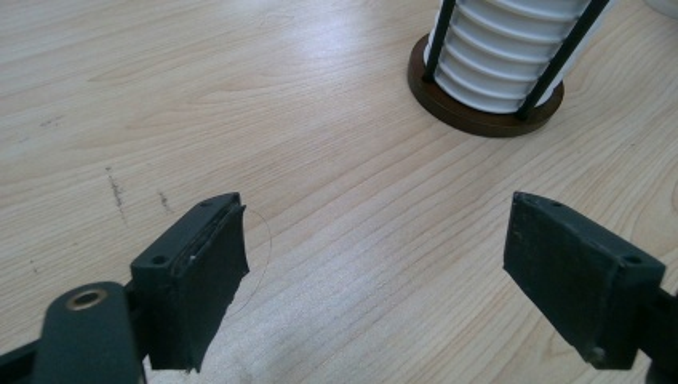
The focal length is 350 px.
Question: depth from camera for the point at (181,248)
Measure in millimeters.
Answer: 71 mm

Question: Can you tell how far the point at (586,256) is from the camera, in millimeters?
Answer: 70 mm

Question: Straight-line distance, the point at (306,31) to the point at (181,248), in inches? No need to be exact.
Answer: 10 in

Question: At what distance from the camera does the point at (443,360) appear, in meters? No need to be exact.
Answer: 0.15 m

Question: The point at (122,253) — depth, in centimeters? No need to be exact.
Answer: 17 cm

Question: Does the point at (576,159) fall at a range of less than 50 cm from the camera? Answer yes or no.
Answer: yes

